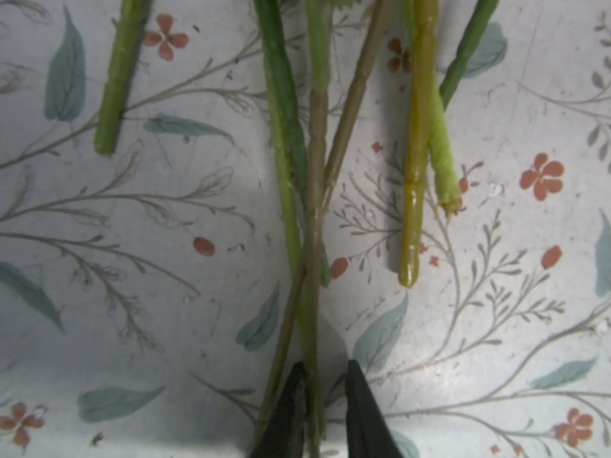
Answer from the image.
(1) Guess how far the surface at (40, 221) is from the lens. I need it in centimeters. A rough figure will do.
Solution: 10 cm
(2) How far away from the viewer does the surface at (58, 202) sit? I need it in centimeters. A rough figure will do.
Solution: 10 cm
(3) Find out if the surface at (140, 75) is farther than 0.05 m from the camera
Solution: Yes
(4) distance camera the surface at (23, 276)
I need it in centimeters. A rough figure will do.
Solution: 10 cm
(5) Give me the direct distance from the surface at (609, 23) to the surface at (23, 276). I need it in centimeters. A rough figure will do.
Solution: 23 cm
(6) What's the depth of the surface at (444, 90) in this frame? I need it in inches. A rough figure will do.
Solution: 3 in
